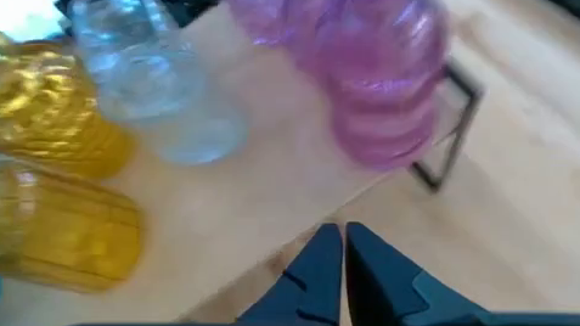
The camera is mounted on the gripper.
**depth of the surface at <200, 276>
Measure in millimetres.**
Around 248 mm.

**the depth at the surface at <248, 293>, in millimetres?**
381 mm.

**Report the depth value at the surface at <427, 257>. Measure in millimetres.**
About 357 mm.

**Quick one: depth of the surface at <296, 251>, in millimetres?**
The surface at <296, 251> sits about 384 mm away.

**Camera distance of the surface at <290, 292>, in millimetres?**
66 mm.

